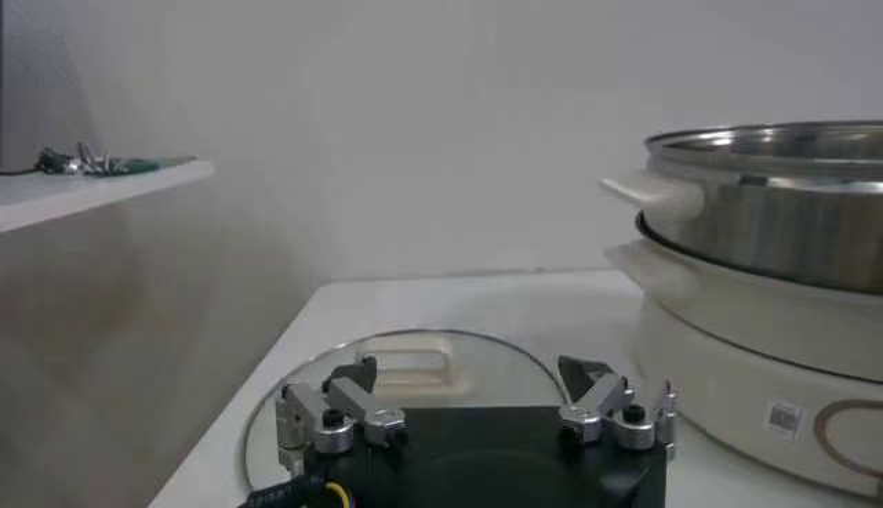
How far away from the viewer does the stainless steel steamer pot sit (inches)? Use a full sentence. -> The camera sees the stainless steel steamer pot at a depth of 10.2 inches.
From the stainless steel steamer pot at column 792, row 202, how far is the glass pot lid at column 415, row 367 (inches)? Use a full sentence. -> A straight line from the stainless steel steamer pot at column 792, row 202 to the glass pot lid at column 415, row 367 would be 11.9 inches long.
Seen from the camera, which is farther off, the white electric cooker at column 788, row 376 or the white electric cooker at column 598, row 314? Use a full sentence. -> Between the white electric cooker at column 788, row 376 and the white electric cooker at column 598, row 314, the more distant from the lens is the white electric cooker at column 598, row 314.
